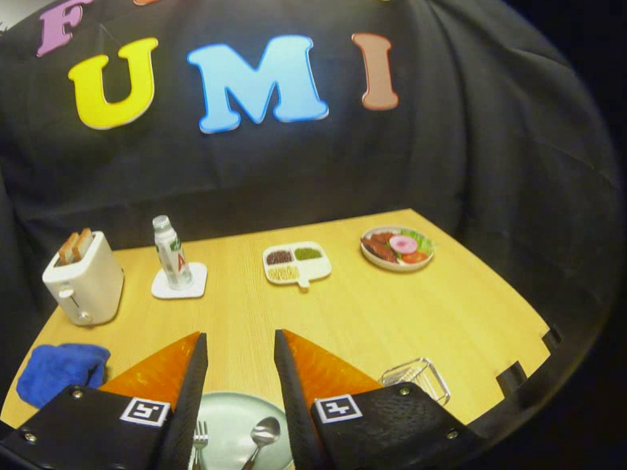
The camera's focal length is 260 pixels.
distance from the pale green plate near (230, 414) to the bottle near (170, 252) is roughly 15 inches
Seen from the camera, the divided dish near (296, 263) lies at a depth of 26 inches.
The camera sees the pale green plate near (230, 414) at a depth of 10 inches.
From the look of it, the bottle near (170, 252) is 19 inches from the camera.
